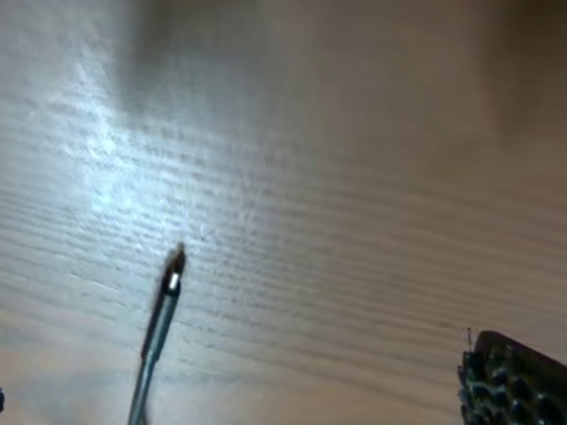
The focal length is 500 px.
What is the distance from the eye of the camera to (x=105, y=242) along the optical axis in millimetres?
150

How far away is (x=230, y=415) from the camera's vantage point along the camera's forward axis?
0.207 meters

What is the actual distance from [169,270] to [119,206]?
2.9cm

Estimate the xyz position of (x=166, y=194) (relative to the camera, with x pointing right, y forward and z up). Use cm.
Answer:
(-3.4, 14.1, 0.5)

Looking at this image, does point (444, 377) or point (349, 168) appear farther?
point (444, 377)

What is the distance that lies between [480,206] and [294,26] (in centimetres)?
7.5

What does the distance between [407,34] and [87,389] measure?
17.5 cm

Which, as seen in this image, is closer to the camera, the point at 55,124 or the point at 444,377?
the point at 55,124

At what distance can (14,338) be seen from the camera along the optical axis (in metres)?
0.174

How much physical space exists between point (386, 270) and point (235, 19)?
0.297ft

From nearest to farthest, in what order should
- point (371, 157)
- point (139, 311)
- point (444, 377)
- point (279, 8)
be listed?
point (279, 8) < point (371, 157) < point (139, 311) < point (444, 377)

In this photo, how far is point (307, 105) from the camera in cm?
12.8

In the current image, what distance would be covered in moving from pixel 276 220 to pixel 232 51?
0.171 ft

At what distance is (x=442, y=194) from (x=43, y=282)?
0.129 meters

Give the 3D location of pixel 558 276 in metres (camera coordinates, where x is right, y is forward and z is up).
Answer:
(0.085, 0.168, -0.020)

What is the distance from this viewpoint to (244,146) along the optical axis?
0.439 ft

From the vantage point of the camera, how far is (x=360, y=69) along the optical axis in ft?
0.406

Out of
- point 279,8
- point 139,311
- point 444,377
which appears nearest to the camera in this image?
point 279,8

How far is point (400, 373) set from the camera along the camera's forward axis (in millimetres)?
194

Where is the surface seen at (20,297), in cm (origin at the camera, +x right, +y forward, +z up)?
(-9.2, 16.2, -3.0)

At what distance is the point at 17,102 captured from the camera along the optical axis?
0.121 m

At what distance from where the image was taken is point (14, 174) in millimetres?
134

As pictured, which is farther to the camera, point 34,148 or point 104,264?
point 104,264
